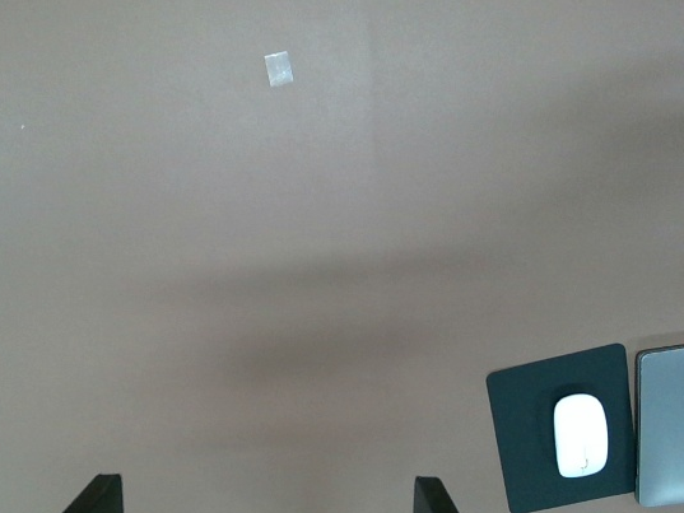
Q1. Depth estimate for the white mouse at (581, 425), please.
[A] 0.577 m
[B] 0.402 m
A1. A

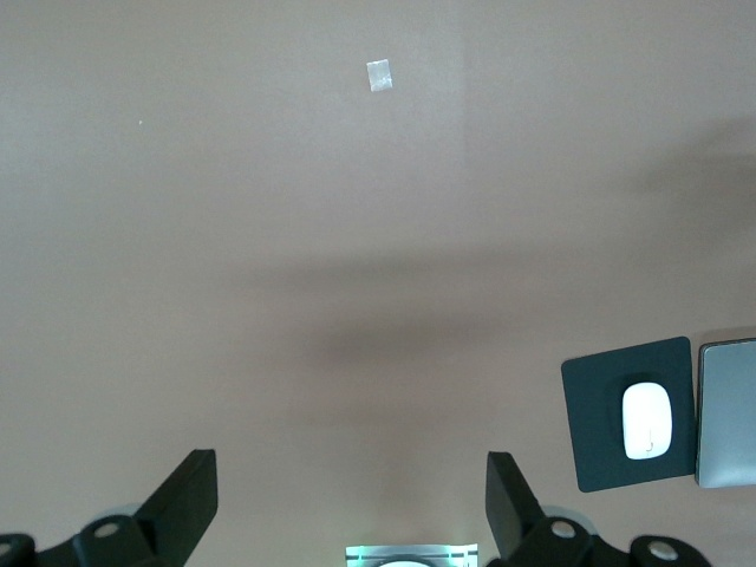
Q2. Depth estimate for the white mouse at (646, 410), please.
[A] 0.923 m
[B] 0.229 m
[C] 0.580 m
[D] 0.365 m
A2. C

